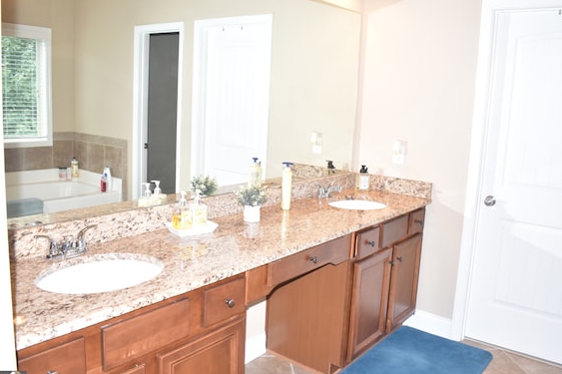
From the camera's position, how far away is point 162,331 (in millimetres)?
1598

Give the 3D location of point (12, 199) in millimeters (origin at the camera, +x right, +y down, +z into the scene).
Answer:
(-924, 44, 1767)

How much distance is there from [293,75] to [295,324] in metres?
1.43

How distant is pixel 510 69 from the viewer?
3.01m

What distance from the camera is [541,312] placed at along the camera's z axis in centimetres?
308

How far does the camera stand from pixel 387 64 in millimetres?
3353

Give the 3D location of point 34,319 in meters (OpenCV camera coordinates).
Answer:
(-0.64, 0.34, 1.33)

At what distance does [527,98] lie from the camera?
2.98m

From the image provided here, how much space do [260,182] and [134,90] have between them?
3.04 ft

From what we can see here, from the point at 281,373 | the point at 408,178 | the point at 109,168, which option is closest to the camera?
the point at 109,168

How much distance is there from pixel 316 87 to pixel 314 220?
102 centimetres

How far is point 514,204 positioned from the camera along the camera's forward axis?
3080 mm

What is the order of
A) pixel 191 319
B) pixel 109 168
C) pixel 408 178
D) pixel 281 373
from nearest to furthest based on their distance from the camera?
pixel 191 319 → pixel 109 168 → pixel 281 373 → pixel 408 178

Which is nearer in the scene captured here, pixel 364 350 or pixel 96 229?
pixel 96 229

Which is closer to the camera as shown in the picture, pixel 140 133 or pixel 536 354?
pixel 140 133

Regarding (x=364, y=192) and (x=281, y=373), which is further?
(x=364, y=192)

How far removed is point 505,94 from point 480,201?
665mm

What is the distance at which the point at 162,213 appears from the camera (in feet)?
7.35

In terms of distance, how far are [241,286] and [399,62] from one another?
6.75 ft

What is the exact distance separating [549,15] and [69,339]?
2881mm

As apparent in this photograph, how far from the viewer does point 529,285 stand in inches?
122

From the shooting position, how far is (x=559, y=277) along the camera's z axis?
2990mm

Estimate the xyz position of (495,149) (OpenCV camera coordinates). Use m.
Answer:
(1.30, -0.23, 3.10)
